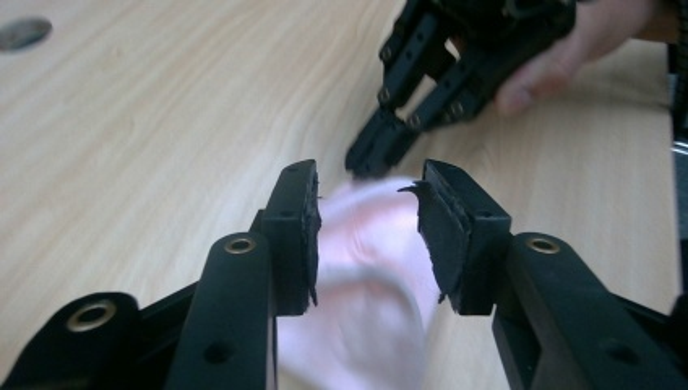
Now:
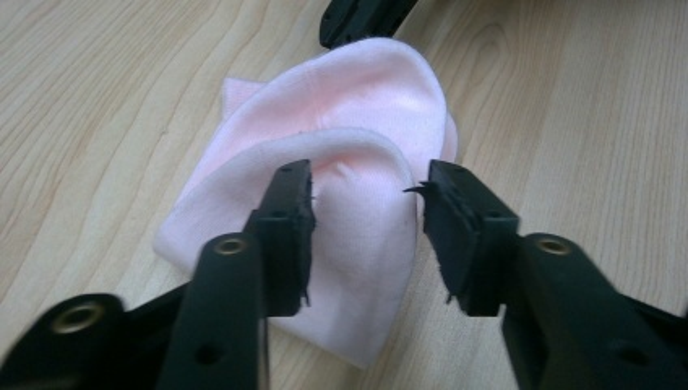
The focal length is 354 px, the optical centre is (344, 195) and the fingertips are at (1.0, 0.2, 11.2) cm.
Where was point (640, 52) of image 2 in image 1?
[595, 164]
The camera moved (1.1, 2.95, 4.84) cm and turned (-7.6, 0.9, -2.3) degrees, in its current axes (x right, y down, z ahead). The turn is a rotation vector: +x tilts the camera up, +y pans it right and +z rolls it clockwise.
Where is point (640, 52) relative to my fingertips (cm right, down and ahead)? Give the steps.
Match in image 1: (595, 164)
Lens distortion: small
With the camera's turn undone = (595, 164) rotated by (7.6, -0.9, 2.3) degrees = (593, 127)
Parallax in y = 127 - 52 = 75 px
Pixels from centre = 127 - 195 = -68 px
Depth = (focal length · move down - pixels from centre · move ahead) / parallax = (354 · 2.95 - (-68) · 4.84) / 75 = (1044.3 - (-329.12)) / 75 = 1373.42 / 75 = 18.3 cm
Right of the camera ≈ 15.5 cm
Down from the camera ≈ -7.5 cm
Offset = (right, down, depth) - fingertips = (15.5, -7.5, 18.3) - (1.0, 0.2, 11.2) = (14.5, -7.7, 7.1) cm
Would the fingertips close on that exact spot? no
